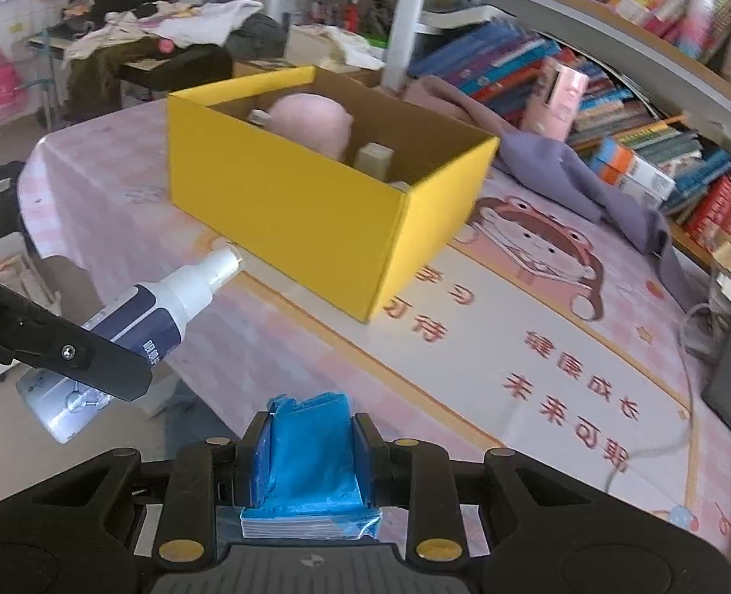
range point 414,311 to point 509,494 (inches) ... 12
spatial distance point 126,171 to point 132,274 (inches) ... 5
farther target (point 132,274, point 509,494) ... point 132,274
